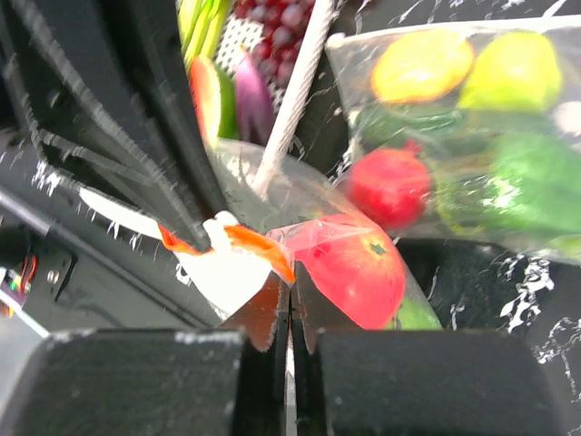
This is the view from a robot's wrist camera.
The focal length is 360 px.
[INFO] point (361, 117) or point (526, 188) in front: point (526, 188)
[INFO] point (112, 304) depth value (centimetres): 45.6
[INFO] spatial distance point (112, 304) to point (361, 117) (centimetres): 38.4
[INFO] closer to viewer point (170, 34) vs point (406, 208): point (170, 34)
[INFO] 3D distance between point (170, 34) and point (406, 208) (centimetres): 22.0
